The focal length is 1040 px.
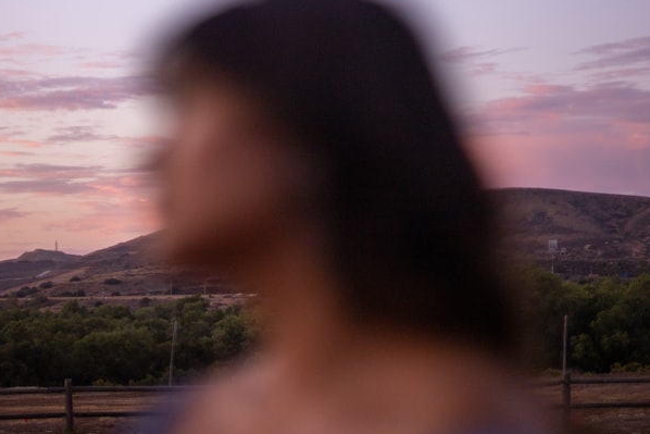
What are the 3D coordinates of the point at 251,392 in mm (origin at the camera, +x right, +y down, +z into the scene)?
(-73, 175, 1037)

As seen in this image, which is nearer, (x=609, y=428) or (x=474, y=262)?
(x=474, y=262)

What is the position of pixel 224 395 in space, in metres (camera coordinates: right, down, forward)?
(-0.11, 0.19, 1.09)

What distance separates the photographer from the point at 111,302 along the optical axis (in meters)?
52.1

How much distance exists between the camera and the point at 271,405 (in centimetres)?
98

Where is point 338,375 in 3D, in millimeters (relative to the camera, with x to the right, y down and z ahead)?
(11, 135, 888)

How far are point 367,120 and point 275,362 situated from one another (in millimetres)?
268

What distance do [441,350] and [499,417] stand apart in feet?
0.27

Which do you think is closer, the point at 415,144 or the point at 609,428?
the point at 415,144

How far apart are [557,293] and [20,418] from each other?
8.82 meters

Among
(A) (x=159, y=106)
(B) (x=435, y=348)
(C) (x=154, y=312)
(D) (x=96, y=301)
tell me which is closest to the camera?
(B) (x=435, y=348)

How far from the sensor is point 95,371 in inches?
1203

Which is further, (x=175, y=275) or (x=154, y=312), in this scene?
(x=154, y=312)

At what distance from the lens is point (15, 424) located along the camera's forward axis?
19462mm

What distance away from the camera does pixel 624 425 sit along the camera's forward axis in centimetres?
1746

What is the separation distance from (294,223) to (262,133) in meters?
0.09

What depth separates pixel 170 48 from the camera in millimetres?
1026

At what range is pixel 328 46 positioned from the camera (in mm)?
932

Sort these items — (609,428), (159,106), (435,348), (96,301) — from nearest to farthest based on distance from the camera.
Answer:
(435,348) < (159,106) < (609,428) < (96,301)

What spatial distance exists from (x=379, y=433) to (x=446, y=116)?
0.94 ft

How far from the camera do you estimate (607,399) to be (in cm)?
2077

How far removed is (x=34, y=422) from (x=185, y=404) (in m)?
20.2

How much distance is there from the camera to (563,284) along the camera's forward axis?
34.7 meters
